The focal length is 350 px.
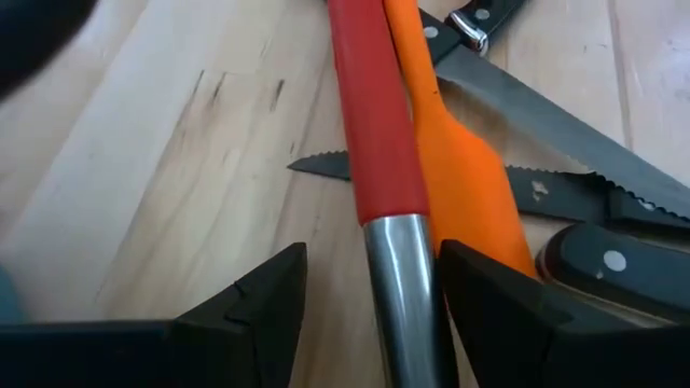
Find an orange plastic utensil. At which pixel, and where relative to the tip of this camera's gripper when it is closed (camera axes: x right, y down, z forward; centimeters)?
[453, 162], offset (2.5, -3.1, 0.5)

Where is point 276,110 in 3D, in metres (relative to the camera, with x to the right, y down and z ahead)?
(-0.029, -0.036, 0.143)

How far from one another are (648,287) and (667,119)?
79mm

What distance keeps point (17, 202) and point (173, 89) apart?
71 millimetres

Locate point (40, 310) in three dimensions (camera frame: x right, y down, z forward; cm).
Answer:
(-10.1, 3.7, 11.4)

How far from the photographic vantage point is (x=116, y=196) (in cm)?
13.0

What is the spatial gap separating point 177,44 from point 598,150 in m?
0.178

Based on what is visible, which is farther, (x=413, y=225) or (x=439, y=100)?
(x=439, y=100)

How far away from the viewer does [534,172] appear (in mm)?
122

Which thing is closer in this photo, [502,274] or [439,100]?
[502,274]

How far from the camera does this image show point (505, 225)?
0.353 feet

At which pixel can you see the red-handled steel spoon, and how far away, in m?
[376,140], 0.103 m

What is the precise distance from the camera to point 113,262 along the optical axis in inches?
4.72

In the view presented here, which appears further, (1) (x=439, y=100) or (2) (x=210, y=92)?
(2) (x=210, y=92)

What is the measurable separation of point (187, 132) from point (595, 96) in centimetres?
16.5

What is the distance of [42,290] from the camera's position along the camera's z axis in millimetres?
117

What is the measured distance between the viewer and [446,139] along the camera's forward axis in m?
0.117

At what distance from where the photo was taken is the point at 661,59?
0.476ft

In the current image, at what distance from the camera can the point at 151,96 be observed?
148 mm
